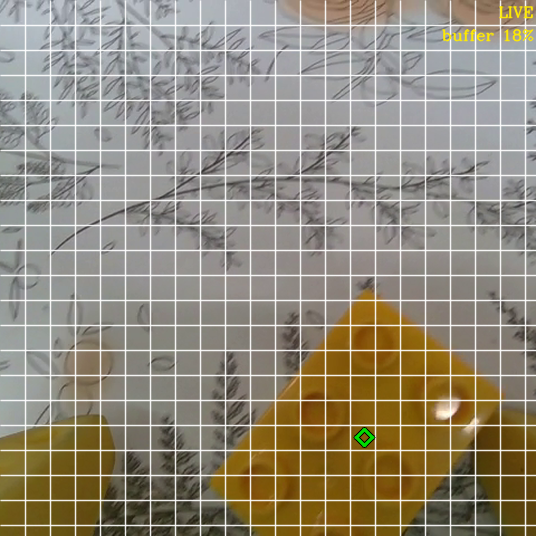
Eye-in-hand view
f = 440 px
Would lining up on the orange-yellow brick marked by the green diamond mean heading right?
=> yes
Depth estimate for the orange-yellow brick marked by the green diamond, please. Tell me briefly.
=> It's 78 mm away.
